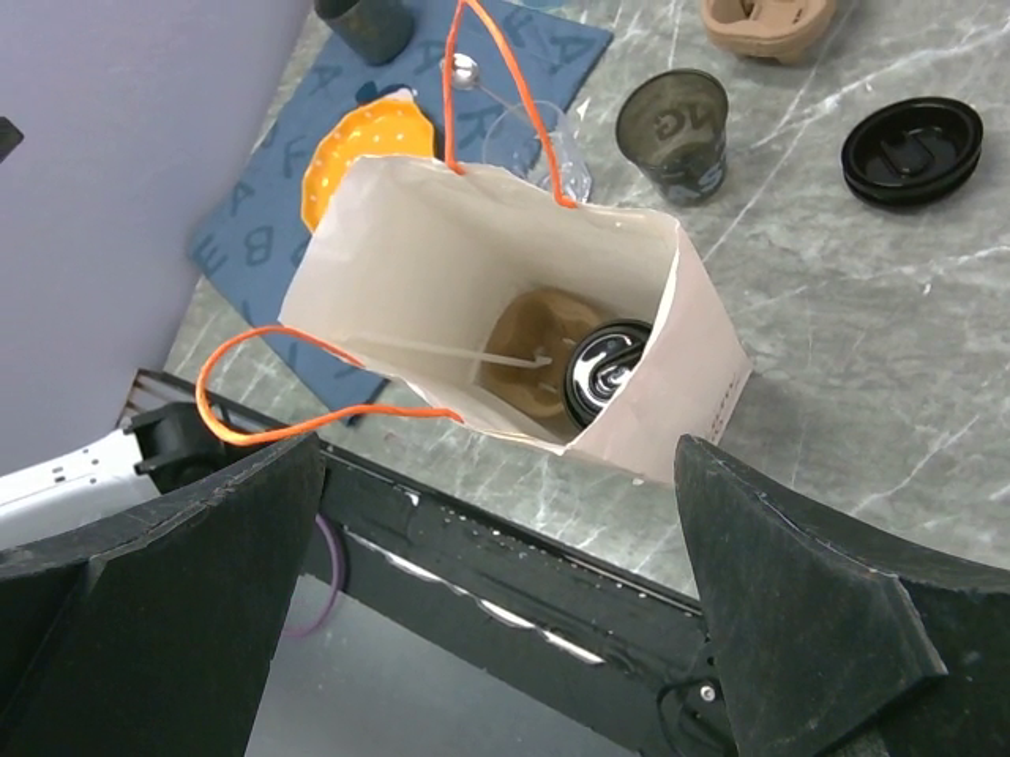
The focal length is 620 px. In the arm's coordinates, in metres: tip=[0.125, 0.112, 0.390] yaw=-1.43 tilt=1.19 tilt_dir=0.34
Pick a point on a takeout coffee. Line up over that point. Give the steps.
Takeout coffee: at (608, 368)
Spot straight below the gripper: (736, 515)
Error right in the image ~ -0.058 m
Error up in the image ~ 0.095 m
Image right, in the arm's axes = (cos(yaw), sin(yaw)) = (cos(-1.43), sin(-1.43)) = (0.140, -0.990)
Image up, in the arm's axes = (-sin(yaw), cos(yaw)) = (0.990, 0.140)
Move = error right * image right + error up * image up = -0.058 * (0.140, -0.990) + 0.095 * (0.990, 0.140) = (0.086, 0.071) m
Target = tip + move = (0.125, 0.112) + (0.086, 0.071) = (0.211, 0.183) m
Length of the move = sqrt(0.086**2 + 0.071**2) = 0.112 m
Lined up before moving (within 0.02 m)? 0.112 >= 0.02, so no
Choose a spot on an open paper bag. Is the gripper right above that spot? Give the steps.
Open paper bag: at (428, 268)
Spot straight below the gripper: (736, 515)
Error right in the image ~ -0.174 m
Error up in the image ~ 0.172 m
Image right, in the arm's axes = (cos(yaw), sin(yaw)) = (cos(-1.43), sin(-1.43)) = (0.140, -0.990)
Image up, in the arm's axes = (-sin(yaw), cos(yaw)) = (0.990, 0.140)
Move = error right * image right + error up * image up = -0.174 * (0.140, -0.990) + 0.172 * (0.990, 0.140) = (0.146, 0.196) m
Target = tip + move = (0.125, 0.112) + (0.146, 0.196) = (0.271, 0.308) m
Length of the move = sqrt(0.146**2 + 0.196**2) = 0.244 m
Lined up (within 0.02 m)? 0.244 >= 0.02, so no
